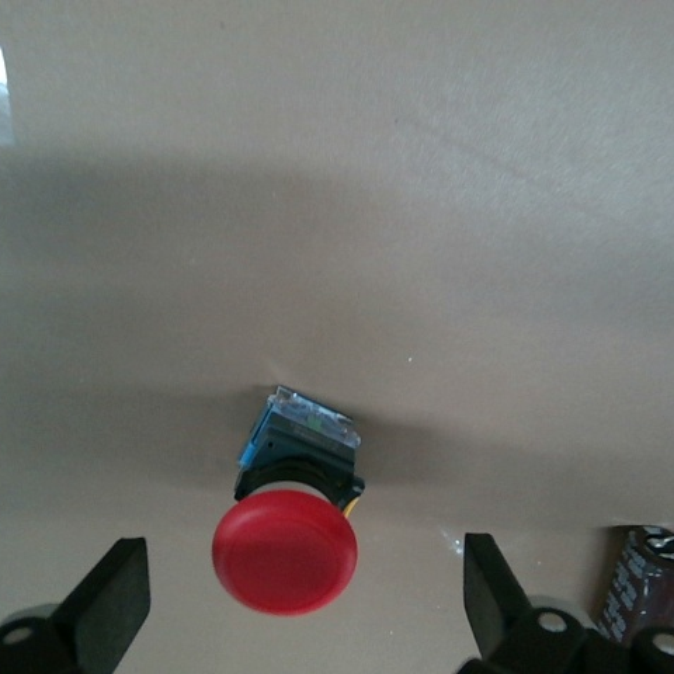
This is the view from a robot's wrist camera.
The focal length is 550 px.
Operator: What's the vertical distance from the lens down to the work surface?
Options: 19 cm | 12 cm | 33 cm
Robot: 19 cm
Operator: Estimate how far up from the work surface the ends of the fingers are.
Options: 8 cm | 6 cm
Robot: 6 cm
